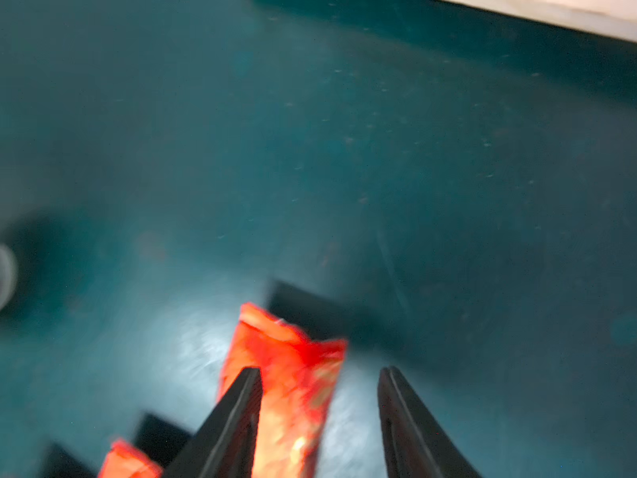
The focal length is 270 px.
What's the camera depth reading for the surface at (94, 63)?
7.5 inches
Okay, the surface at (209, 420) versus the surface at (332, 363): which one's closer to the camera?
the surface at (209, 420)
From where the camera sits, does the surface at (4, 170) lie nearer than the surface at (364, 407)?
no
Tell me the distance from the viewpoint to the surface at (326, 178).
6.2 inches
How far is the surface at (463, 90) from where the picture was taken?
6.0 inches
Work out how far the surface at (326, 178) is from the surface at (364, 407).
4.7 inches
